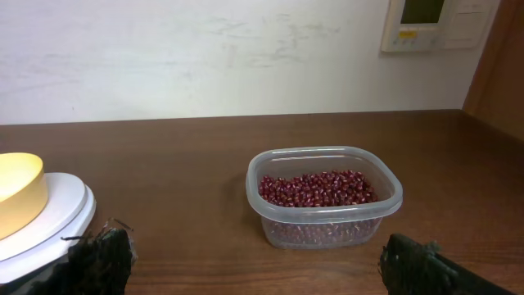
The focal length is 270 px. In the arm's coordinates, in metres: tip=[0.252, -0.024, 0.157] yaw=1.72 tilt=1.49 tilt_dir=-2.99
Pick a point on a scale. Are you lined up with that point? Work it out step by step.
Scale: at (33, 247)
Where the gripper would land if lowered straight down: below the picture
Offset right in the picture ≈ -0.234 m
Offset up in the picture ≈ 0.117 m
Picture right, in the arm's axes = (cos(yaw), sin(yaw)) = (cos(1.72), sin(1.72)) = (-0.149, 0.989)
Picture up, in the arm's axes = (-sin(yaw), cos(yaw)) = (-0.989, -0.149)
Move = offset right * picture right + offset up * picture up = -0.234 * (-0.149, 0.989) + 0.117 * (-0.989, -0.149) = (-0.081, -0.249) m
New position = tip + move = (0.252, -0.024) + (-0.081, -0.249) = (0.171, -0.273) m
Distance to move = sqrt((-0.081)^2 + (-0.249)^2) = 0.262 m
Lined up (within 0.02 m)? 0.262 >= 0.02, so no
